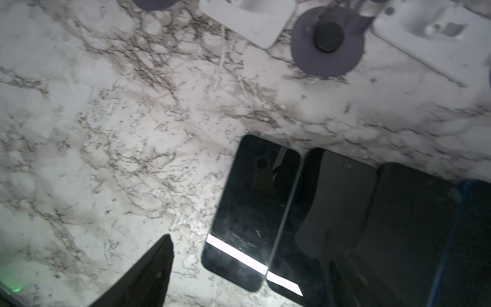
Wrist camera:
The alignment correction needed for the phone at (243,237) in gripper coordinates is 6 millimetres right and 76 millimetres down.
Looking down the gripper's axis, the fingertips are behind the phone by 62 millimetres.
